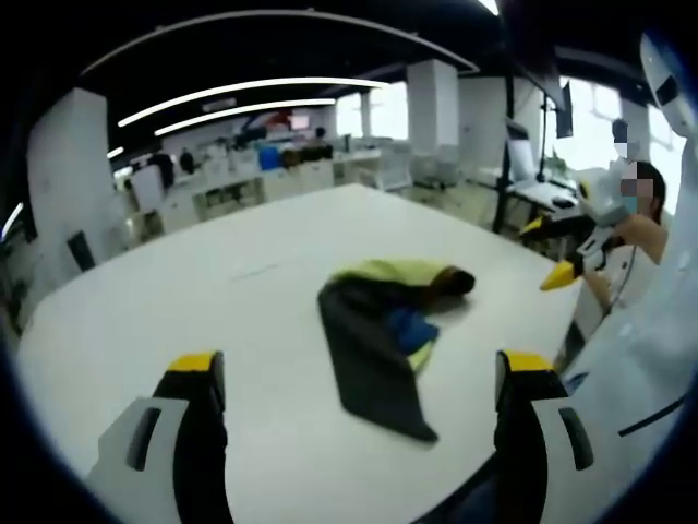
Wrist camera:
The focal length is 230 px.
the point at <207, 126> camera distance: 4.5 m
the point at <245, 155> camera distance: 2.1 m
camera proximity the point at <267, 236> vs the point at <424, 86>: the point at <267, 236>
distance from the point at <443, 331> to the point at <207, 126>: 6.9 m
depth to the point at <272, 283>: 0.5 m
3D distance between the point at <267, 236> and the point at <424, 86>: 4.4 m
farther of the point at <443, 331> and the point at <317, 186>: the point at <317, 186>
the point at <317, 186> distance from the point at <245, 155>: 0.9 m
